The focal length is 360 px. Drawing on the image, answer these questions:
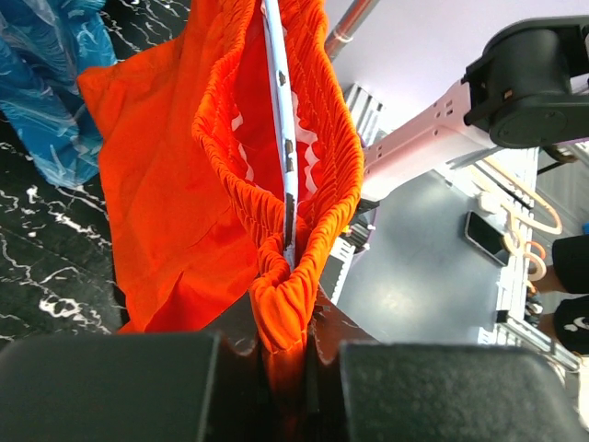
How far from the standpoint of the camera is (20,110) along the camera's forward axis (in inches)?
15.90

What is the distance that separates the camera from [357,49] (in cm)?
69.5

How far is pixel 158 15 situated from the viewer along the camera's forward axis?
0.605 metres

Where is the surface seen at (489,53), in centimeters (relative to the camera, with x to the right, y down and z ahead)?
(17.4, -15.4, 32.0)

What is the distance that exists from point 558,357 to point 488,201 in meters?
0.380

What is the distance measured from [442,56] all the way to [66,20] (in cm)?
59.0

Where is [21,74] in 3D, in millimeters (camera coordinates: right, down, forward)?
(-261, -143, 338)

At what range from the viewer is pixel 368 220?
67.8cm

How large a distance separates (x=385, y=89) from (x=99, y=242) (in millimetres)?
612

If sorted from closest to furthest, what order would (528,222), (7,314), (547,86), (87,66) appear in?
(547,86), (7,314), (87,66), (528,222)

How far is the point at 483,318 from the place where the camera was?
0.750m

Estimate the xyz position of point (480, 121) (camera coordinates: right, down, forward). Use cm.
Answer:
(16.4, -9.2, 31.5)

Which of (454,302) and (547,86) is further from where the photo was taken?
(454,302)

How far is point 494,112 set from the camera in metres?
0.304

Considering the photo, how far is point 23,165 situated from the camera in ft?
1.504

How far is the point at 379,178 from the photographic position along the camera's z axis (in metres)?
0.450

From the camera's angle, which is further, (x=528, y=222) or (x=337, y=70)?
(x=528, y=222)

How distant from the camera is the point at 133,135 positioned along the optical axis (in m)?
0.416

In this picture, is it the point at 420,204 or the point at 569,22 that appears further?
the point at 420,204

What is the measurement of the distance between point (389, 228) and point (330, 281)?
17.7 cm

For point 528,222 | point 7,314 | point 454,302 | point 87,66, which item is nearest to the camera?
point 7,314

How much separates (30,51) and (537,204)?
1115mm

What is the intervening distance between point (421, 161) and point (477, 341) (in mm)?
501
